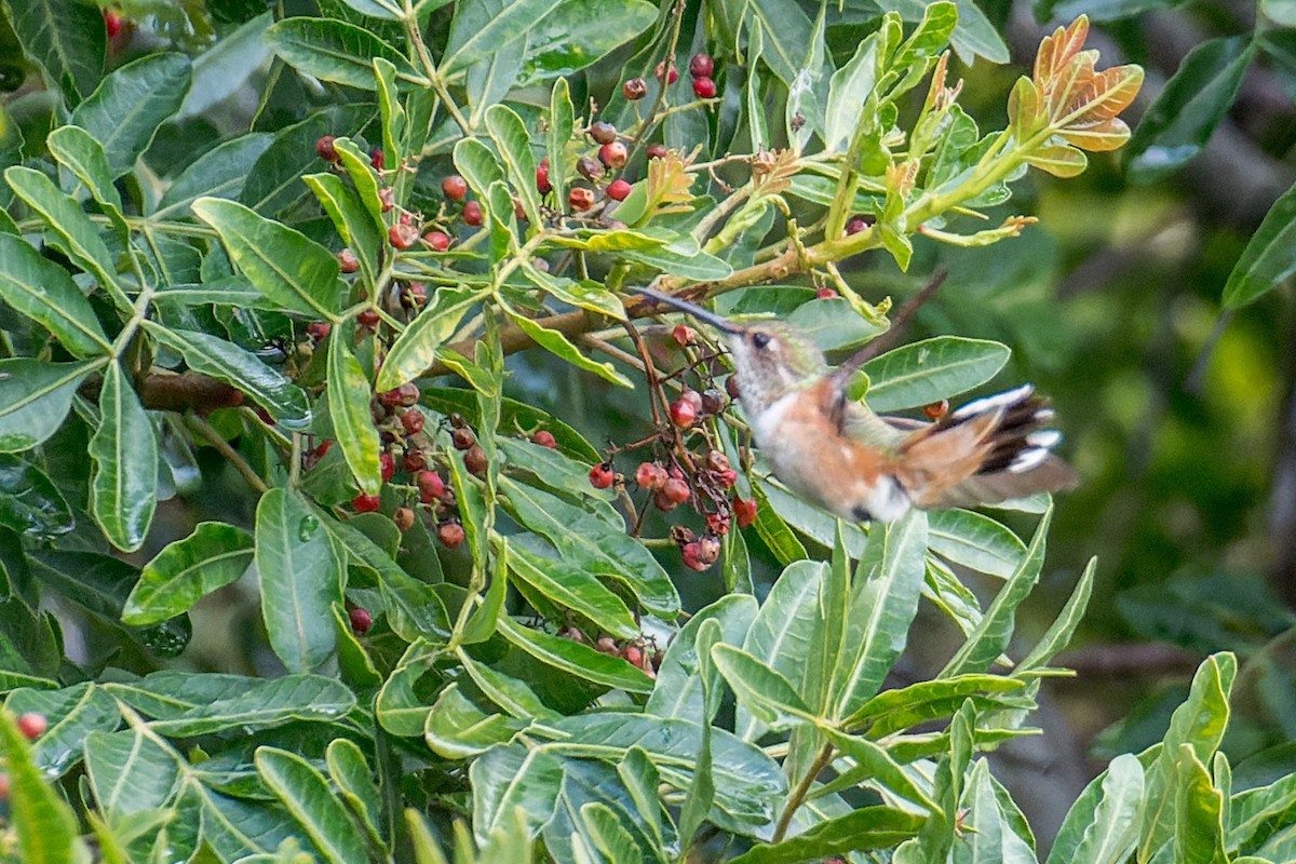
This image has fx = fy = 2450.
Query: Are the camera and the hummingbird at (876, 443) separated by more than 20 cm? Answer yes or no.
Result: Yes
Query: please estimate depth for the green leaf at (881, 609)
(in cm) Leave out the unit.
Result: 39.8
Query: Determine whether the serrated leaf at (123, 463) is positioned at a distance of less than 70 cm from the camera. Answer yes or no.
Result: Yes
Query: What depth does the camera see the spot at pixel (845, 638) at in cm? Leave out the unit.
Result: 38.7
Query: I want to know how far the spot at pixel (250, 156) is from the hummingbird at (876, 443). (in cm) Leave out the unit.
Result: 12.7
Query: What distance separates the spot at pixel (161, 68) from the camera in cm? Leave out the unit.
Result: 43.7
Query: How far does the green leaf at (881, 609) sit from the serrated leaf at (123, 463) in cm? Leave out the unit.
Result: 12.5
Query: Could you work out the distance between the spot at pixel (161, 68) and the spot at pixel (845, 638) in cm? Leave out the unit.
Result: 16.1
